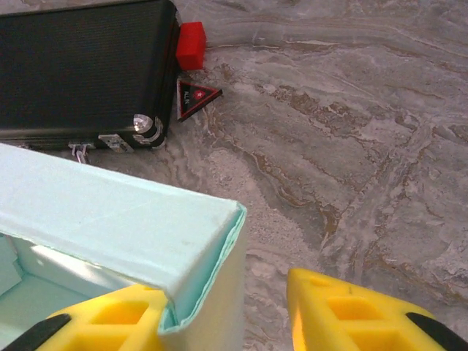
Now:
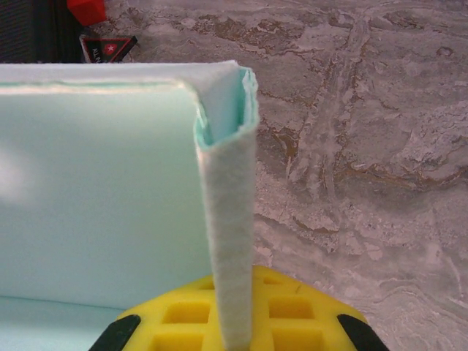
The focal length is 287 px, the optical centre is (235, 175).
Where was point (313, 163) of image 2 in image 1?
[347, 244]
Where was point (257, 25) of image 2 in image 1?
[329, 105]
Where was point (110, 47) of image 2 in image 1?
[199, 94]
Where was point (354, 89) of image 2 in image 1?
[403, 187]
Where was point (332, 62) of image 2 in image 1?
[389, 157]
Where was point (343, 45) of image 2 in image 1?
[403, 144]
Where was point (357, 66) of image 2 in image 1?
[412, 167]
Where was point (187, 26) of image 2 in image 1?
[267, 91]
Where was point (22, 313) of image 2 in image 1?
hidden
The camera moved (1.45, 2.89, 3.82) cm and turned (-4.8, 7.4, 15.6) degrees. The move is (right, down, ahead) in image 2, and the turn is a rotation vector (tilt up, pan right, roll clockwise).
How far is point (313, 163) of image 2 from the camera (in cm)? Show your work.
In image 1: (347, 244)
Lens distortion: small
With the camera's turn undone = (347, 244) rotated by (4.8, -7.4, -15.6) degrees = (316, 191)
Shift in y = 191 - 163 = 28 px
Pixels from centre = 191 - 175 = 16 px
Depth = (focal length · move down - pixels from centre · move ahead) / shift = (287 · 2.89 - 16 · 3.82) / 28 = (829.43 - 61.12) / 28 = 768.31 / 28 = 27.4 cm
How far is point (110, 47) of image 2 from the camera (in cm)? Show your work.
In image 1: (199, 94)
Lens distortion: small
With the camera's turn undone = (199, 94) rotated by (4.8, -7.4, -15.6) degrees = (134, 83)
Shift in y = 83 - 47 = 36 px
Pixels from centre = 83 - 175 = -92 px
Depth = (focal length · move down - pixels from centre · move ahead) / shift = (287 · 2.89 - (-92) · 3.82) / 36 = (829.43 - (-351.44)) / 36 = 1180.87 / 36 = 32.8 cm
